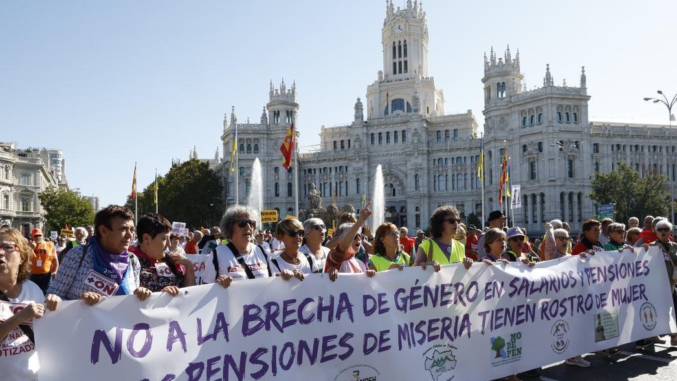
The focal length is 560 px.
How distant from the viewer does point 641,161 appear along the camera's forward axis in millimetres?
72445

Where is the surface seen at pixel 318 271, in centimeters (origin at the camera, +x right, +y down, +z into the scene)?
(-23, 94, 649)

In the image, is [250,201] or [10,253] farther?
[250,201]

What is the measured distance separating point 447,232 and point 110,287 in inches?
158

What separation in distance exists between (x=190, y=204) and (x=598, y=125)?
5606 cm

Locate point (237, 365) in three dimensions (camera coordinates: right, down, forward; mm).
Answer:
(-903, 1573, 5044)

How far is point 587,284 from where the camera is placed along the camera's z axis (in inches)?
312

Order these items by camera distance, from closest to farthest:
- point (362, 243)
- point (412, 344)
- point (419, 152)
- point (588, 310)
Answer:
1. point (412, 344)
2. point (588, 310)
3. point (362, 243)
4. point (419, 152)

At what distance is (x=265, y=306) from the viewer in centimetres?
532

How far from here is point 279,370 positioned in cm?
524

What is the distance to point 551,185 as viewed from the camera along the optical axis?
6557 cm

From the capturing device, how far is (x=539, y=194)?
66763mm

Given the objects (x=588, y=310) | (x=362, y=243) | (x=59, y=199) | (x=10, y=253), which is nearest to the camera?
(x=10, y=253)

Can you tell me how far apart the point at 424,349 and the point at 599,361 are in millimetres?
3586

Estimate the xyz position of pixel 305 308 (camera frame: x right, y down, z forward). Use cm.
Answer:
(-33, 116, 553)

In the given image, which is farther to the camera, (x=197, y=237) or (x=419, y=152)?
(x=419, y=152)

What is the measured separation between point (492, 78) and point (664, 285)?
2647 inches

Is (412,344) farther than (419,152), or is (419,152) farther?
(419,152)

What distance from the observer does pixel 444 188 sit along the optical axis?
79.3 meters

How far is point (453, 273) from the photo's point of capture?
658 centimetres

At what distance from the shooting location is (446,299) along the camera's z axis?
6.47 metres

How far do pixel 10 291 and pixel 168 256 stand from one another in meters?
1.53

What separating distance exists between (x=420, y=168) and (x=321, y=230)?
73.6 m
